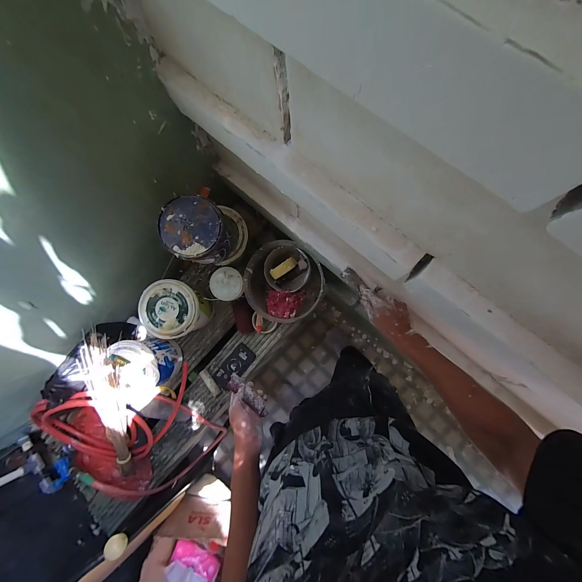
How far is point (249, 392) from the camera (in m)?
0.570
